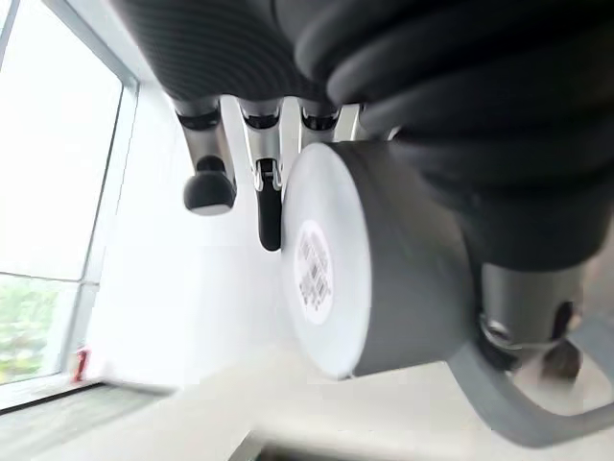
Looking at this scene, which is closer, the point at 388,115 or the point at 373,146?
the point at 388,115

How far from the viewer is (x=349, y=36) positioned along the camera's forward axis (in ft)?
0.181

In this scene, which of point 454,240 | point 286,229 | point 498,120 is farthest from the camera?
point 286,229

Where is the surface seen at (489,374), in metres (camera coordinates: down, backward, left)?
(0.035, -0.083, -0.048)

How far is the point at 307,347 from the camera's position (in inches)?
4.24

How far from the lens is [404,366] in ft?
0.291

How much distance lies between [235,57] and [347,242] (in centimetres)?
5.4

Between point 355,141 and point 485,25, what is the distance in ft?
0.148

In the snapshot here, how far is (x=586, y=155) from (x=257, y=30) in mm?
67

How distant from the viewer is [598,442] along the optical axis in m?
0.347

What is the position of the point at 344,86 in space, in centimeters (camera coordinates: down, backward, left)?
(-3.4, -6.4, -0.6)

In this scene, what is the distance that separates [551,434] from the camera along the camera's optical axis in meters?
0.084

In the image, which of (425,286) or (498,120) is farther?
(425,286)

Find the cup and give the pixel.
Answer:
(383, 259)

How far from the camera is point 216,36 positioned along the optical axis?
6.8 cm

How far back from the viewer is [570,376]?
146 mm

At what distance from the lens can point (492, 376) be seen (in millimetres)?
84

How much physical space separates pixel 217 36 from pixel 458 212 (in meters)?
0.067
